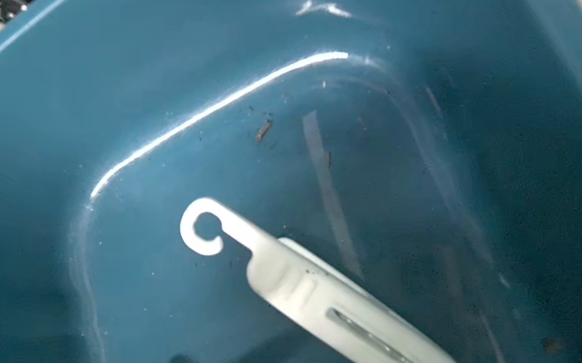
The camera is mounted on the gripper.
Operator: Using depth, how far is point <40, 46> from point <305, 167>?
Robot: 86 mm
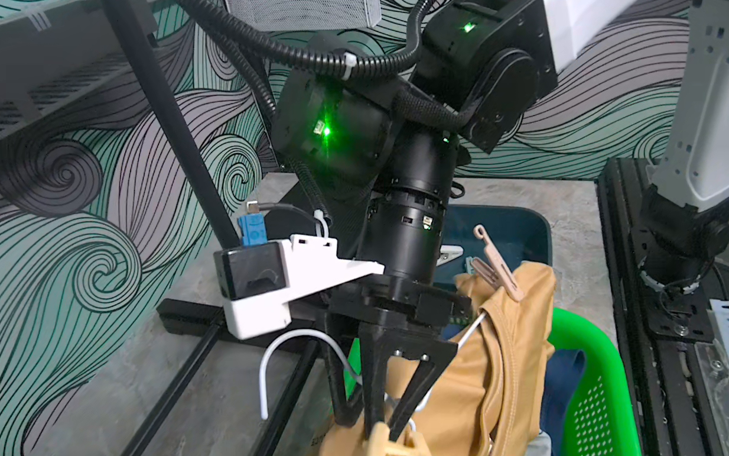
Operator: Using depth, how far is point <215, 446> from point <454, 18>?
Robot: 489 mm
